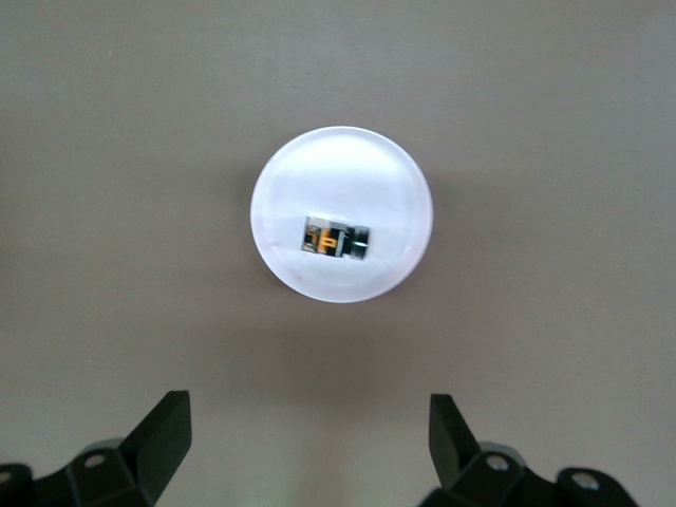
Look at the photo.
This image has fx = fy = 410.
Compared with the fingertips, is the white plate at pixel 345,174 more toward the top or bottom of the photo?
top

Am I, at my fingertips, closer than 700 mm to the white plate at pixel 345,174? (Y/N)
Y

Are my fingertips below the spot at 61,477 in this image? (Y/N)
N

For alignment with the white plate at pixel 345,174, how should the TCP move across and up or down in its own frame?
right: 19 mm, up: 112 mm

